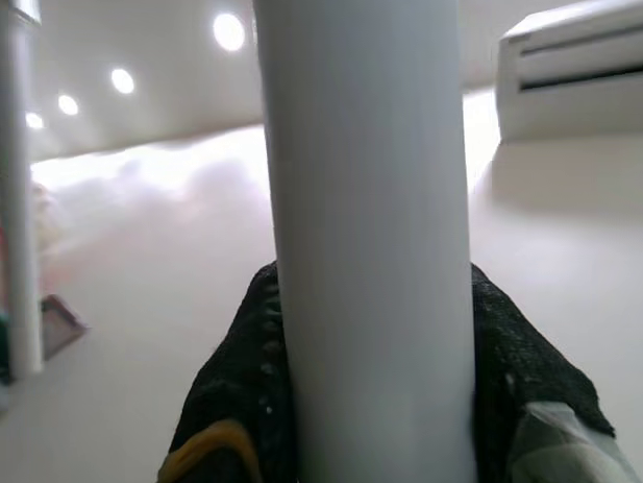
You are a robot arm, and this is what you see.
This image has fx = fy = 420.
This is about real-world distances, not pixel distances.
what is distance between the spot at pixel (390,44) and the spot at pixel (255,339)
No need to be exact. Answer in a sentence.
It comes to 2 inches.
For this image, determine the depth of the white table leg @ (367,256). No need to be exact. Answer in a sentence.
The camera is 2 inches from the white table leg @ (367,256).
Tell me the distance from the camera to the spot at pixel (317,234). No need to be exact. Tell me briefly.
Approximately 2 inches.
